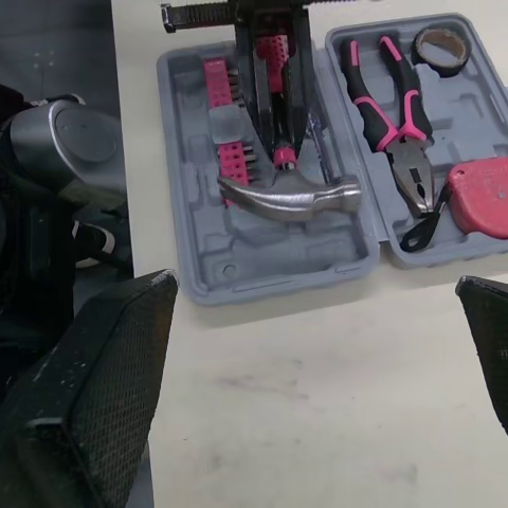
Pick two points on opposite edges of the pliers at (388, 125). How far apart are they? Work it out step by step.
Real span: about 4.7 cm
Opposite edges: (364, 135), (424, 112)
Apparent span = sqrt((424 - 364)^2 + (135 - 112)^2) = 64 px
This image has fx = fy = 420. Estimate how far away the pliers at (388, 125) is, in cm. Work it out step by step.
Distance = focal length * real span / apparent span = 420 * 4.7 / 64 = 30.8 cm
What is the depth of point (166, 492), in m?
0.220
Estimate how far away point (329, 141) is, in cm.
28.2
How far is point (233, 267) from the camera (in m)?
0.255
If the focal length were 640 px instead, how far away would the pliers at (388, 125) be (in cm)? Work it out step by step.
Distance = focal length * real span / apparent span = 640 * 4.7 / 64 = 47.0 cm
